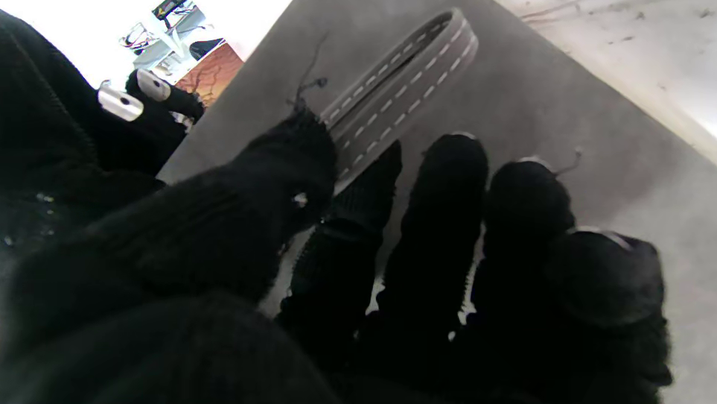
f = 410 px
Q: camera to the spot at pixel (286, 84) longer than camera to the spot at pixel (166, 402)? Answer in JSON.
A: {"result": true}
Q: How far away from the viewer does the spot at pixel (709, 85) sit in cm? Answer in JSON.
A: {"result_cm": 14.0}
Q: Check if the spot at pixel (205, 396) is closer to camera than the spot at pixel (611, 347). Answer in JSON.
A: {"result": true}
Q: Estimate the camera's range to the spot at pixel (625, 67). Report lengths in cm. Answer in JSON.
A: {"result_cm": 15.8}
Q: Give me the depth of the spot at pixel (590, 6). Report lengths in cm. Answer in JSON.
A: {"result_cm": 14.9}
